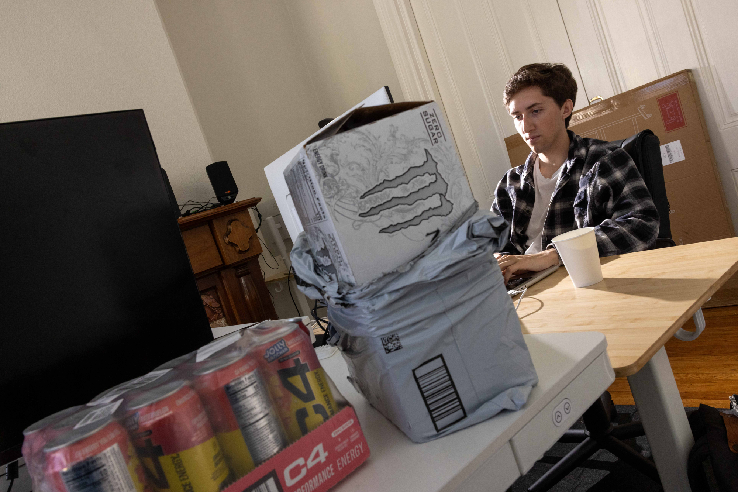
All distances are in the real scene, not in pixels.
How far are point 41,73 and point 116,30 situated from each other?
0.41 m

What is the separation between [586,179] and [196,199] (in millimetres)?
1846

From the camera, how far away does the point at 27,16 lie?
2.07m

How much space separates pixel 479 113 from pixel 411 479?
2.56 meters

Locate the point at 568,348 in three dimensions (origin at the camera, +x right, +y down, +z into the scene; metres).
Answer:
(0.26, 0.14, 0.62)

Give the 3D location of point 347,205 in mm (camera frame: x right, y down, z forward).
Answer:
(-22, -40, 467)

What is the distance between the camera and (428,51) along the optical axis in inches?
111

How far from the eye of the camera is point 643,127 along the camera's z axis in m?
2.06

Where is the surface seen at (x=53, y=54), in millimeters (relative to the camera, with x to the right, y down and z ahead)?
(-1433, -871, 2121)

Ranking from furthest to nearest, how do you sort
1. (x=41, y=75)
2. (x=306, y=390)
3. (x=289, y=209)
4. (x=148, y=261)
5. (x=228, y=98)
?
(x=228, y=98), (x=41, y=75), (x=289, y=209), (x=148, y=261), (x=306, y=390)

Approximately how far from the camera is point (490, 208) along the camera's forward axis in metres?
2.39

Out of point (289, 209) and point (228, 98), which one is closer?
point (289, 209)

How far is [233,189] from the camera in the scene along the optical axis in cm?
240

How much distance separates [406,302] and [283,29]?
11.1ft

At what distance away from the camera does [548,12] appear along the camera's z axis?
239 cm

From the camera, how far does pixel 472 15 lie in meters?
2.65

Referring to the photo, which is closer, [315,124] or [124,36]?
[124,36]

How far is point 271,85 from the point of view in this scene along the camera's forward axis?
324cm

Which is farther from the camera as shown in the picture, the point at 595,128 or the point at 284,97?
the point at 284,97

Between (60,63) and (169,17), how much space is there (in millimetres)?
938

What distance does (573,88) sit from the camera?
171 centimetres

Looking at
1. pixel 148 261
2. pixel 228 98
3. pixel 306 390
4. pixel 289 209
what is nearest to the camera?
pixel 306 390

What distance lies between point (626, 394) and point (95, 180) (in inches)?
72.6
